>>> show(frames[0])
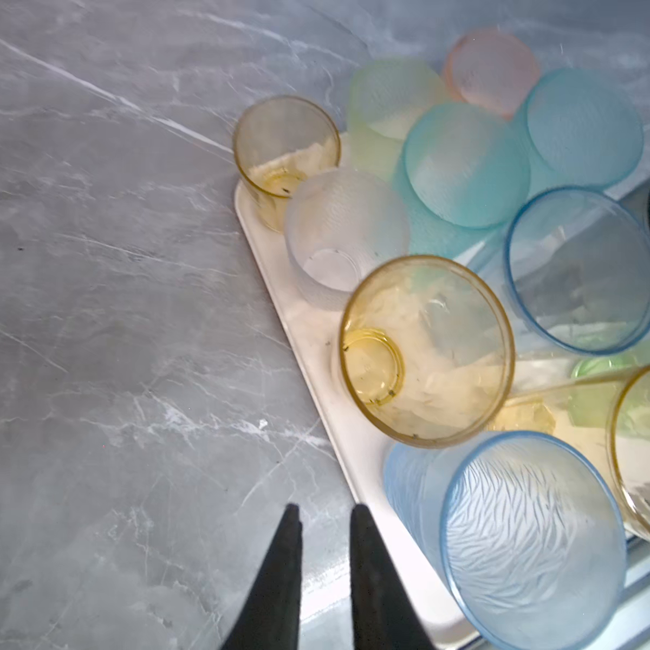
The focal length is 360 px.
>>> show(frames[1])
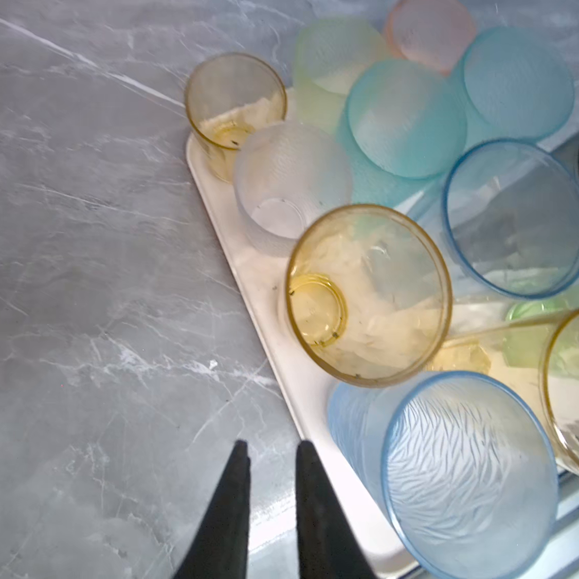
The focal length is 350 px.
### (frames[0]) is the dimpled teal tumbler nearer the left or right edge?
Right

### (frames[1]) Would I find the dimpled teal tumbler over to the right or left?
Right

